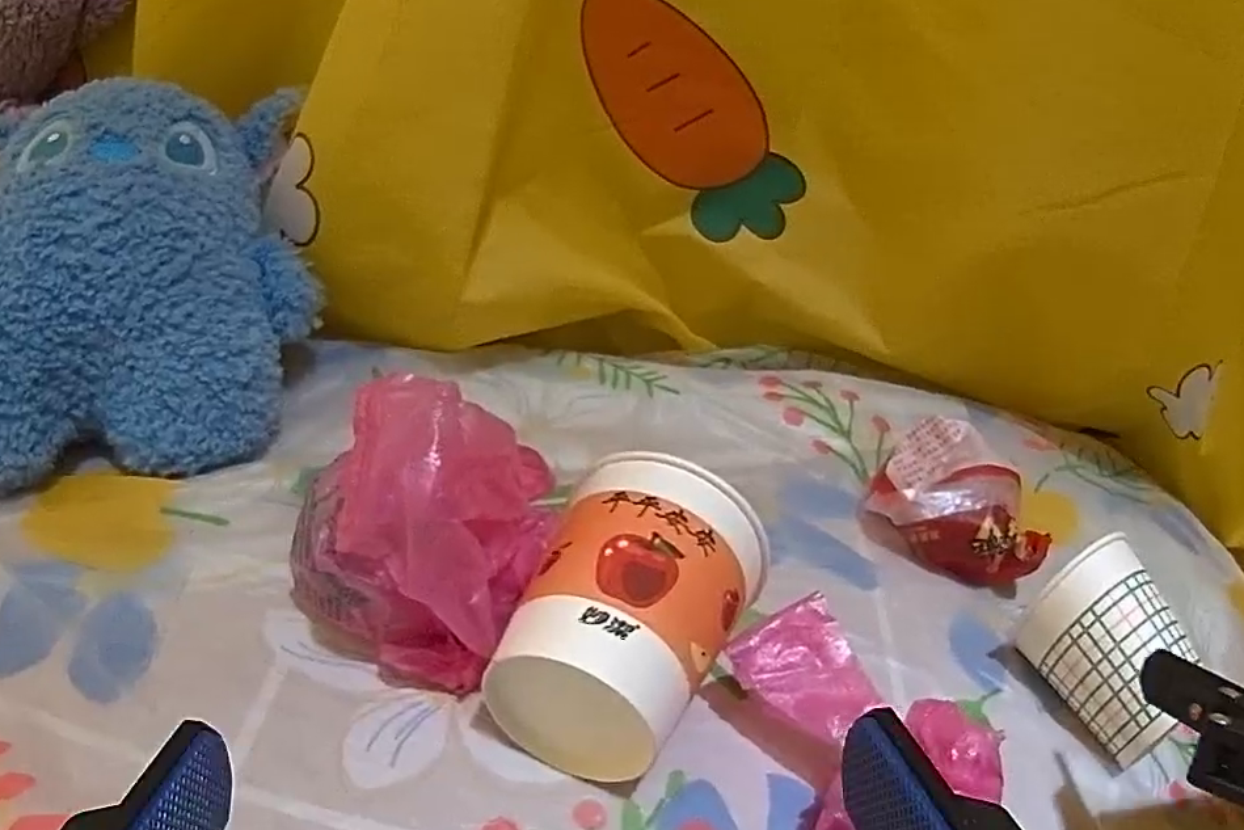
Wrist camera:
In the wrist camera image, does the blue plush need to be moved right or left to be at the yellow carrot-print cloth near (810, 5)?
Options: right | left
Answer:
right
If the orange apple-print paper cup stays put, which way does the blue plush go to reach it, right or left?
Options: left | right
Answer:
right
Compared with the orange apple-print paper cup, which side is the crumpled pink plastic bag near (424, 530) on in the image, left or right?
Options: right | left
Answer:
left
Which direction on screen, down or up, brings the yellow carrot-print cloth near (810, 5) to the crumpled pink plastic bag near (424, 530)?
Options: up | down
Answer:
down
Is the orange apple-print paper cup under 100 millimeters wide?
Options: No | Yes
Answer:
Yes
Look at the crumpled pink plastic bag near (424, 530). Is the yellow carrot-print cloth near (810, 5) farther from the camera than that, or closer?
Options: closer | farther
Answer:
farther
